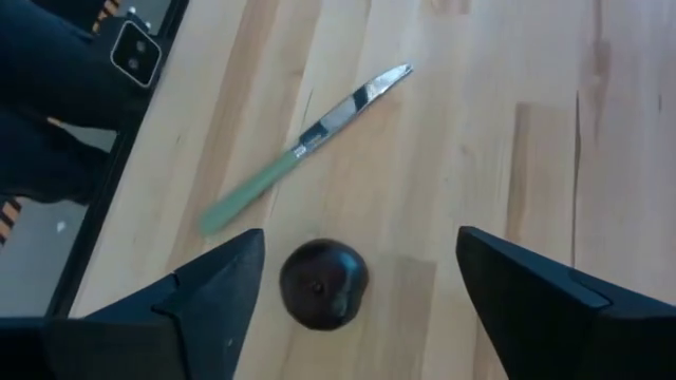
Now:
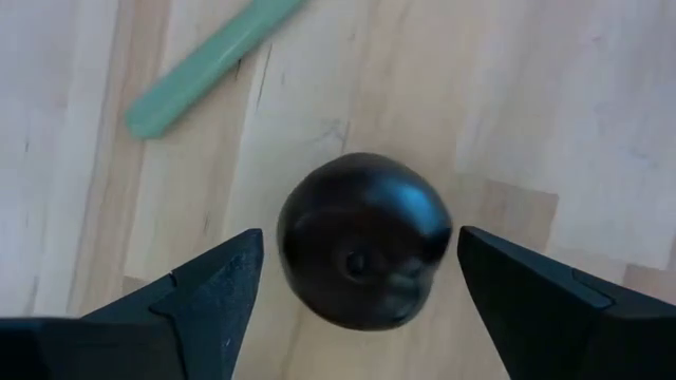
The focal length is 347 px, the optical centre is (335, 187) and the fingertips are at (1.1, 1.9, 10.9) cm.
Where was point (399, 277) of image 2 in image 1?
[340, 295]
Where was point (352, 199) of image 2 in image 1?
[314, 258]
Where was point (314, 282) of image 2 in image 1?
[295, 300]
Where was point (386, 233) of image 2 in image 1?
[333, 271]
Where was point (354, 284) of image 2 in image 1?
[316, 298]
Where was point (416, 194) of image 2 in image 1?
[349, 256]
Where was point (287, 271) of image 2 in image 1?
[283, 298]
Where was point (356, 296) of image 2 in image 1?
[317, 304]
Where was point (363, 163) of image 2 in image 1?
[323, 242]
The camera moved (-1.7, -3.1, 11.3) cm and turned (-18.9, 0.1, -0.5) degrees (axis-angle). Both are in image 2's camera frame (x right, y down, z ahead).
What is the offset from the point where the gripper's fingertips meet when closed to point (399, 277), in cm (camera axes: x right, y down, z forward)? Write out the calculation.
Match in image 1: (340, 295)
Lens distortion: small
With the camera's turn undone = (340, 295) rotated by (18.9, -0.1, 0.5) degrees = (339, 177)
Parallax in y = 177 − 277 = -100 px
Pixels from centre = 177 − 187 = -10 px
Depth = (focal length × move down − pixels from centre × move ahead) / parallax = (347 × (-3.1) − (-10) × 11.3) / (-100) = (-1075.7 − (-113)) / (-100) = -962.7 / (-100) = 9.6 cm
Right of the camera = (x − centre x) × depth / focal length = (399 − 335) × 9.6 / 347 = 1.8 cm
Down from the camera = (y − centre y) × depth / focal length = (277 − 187) × 9.6 / 347 = 2.5 cm
From the fingertips = (right, down, depth) − fingertips = (1.8, 2.5, 9.6) − (1.1, 1.9, 10.9) = (0.7, 0.6, -1.3) cm
Would closing now pinch that exact spot? yes
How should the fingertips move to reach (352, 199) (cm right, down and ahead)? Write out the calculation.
Match in image 1: (314, 258)
Lens distortion: small
With the camera's turn undone = (314, 258) rotated by (18.9, -0.1, 0.5) degrees = (314, 142)
Parallax in y = 142 − 199 = -57 px
Pixels from centre = 142 − 187 = -45 px
Depth = (focal length × move down − pixels from centre × move ahead) / parallax = (347 × (-3.1) − (-45) × 11.3) / (-57) = (-1075.7 − (-508.5)) / (-57) = -567.2 / (-57) = 10.0 cm
Right of the camera = (x − centre x) × depth / focal length = (352 − 335) × 10.0 / 347 = 0.5 cm
Down from the camera = (y − centre y) × depth / focal length = (199 − 187) × 10.0 / 347 = 0.3 cm
From the fingertips = (right, down, depth) − fingertips = (0.5, 0.3, 10.0) − (1.1, 1.9, 10.9) = (-0.6, -1.6, -0.9) cm
Would closing now pinch that exact spot? maybe
